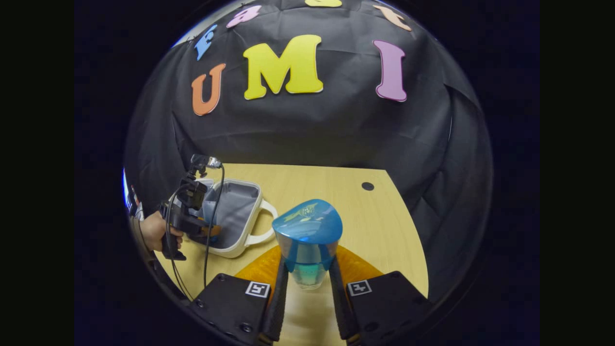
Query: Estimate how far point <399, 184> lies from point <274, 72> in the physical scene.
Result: 92.2 cm
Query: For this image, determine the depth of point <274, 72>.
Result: 54.5 cm
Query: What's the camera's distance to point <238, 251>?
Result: 33.9 cm
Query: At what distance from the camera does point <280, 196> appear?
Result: 57.9 cm
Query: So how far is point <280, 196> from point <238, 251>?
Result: 28.6 cm
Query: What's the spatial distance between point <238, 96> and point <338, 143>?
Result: 53.3 cm
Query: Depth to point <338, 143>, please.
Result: 70.9 cm
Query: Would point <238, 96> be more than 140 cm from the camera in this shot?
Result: no
